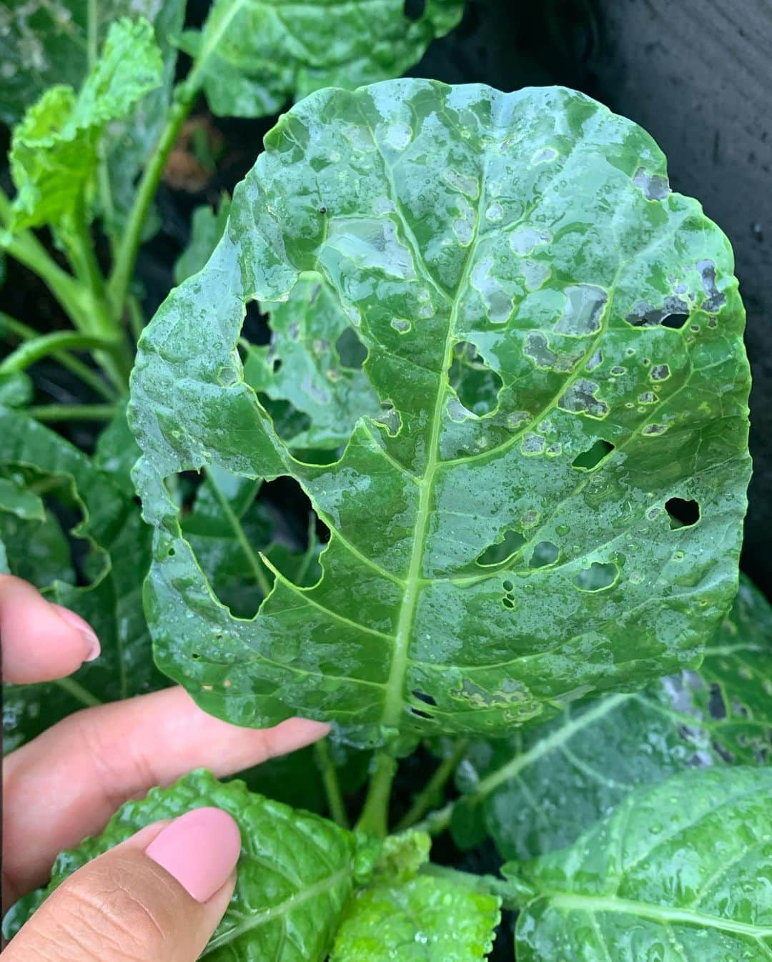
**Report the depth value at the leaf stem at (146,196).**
approx. 37.9 centimeters

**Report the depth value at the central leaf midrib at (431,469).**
approx. 23.6 centimeters

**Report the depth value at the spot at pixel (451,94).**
approx. 22.8 centimeters

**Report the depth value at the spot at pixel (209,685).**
approx. 27.2 centimeters

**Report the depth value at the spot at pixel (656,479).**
approx. 23.6 centimeters

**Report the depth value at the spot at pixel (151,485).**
approx. 25.6 centimeters

